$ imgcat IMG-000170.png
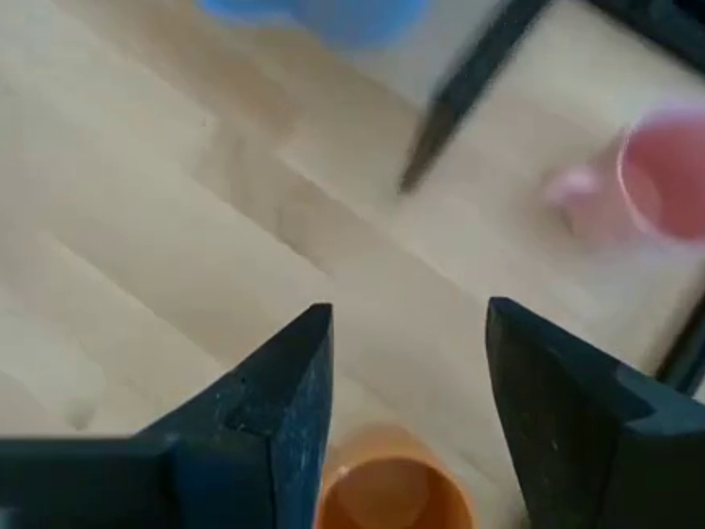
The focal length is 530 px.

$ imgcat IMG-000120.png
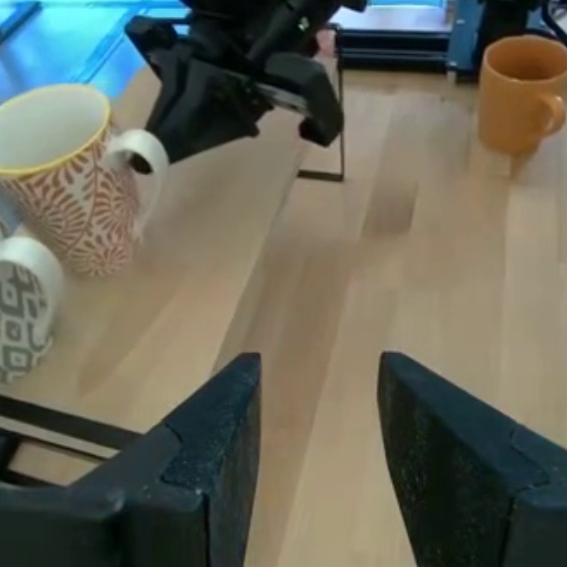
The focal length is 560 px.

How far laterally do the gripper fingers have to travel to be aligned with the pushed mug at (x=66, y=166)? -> left by 121 millimetres
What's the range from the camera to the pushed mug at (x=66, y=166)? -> 306 millimetres
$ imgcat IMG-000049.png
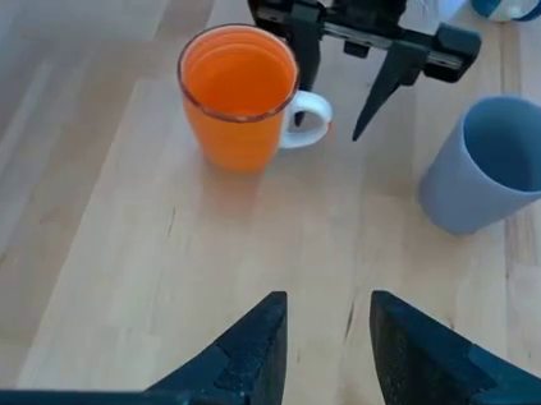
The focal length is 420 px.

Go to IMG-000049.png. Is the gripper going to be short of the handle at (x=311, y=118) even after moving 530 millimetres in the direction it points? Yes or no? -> no
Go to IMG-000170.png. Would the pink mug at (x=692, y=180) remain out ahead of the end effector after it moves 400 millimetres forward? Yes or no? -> no
